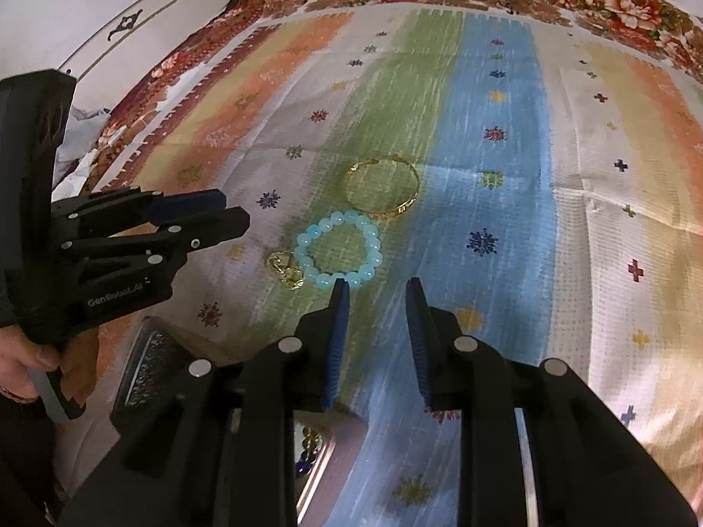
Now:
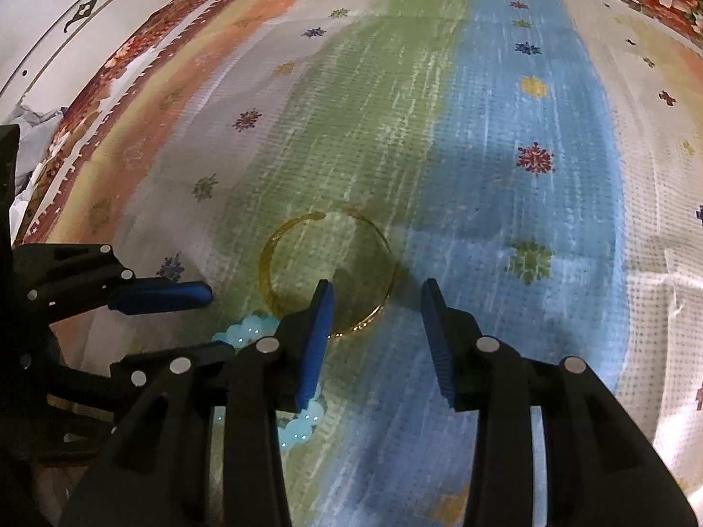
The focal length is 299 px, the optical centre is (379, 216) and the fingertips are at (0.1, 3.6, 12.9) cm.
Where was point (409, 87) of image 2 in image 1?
[421, 99]
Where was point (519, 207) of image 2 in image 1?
[484, 156]
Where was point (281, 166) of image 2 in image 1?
[348, 140]
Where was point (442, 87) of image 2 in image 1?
[441, 99]
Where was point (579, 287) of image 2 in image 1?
[521, 191]
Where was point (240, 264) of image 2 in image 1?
[324, 190]
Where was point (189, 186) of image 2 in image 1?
[280, 152]
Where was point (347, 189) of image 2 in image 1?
[390, 150]
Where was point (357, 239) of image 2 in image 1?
[398, 170]
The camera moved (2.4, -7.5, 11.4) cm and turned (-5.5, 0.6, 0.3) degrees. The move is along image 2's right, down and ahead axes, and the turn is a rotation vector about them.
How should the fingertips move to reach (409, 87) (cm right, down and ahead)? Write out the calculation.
Same point in image 1: (421, 99)
Lens distortion: too large to triangulate
Depth ≈ 18.3 cm
Right of the camera ≈ 2.0 cm
Down from the camera ≈ -8.5 cm
Offset = (right, down, depth) − fingertips = (2.0, -8.5, 18.3) − (0.1, 3.6, 12.9) = (1.9, -12.1, 5.4) cm
Would the fingertips close on that exact spot? no
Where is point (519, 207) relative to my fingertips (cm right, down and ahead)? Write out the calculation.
Same point in image 1: (484, 156)
Lens distortion: too large to triangulate
Depth ≈ 13.3 cm
Right of the camera ≈ 6.8 cm
Down from the camera ≈ -0.5 cm
Offset = (right, down, depth) − fingertips = (6.8, -0.5, 13.3) − (0.1, 3.6, 12.9) = (6.7, -4.1, 0.4) cm
Would the fingertips close on that exact spot? no
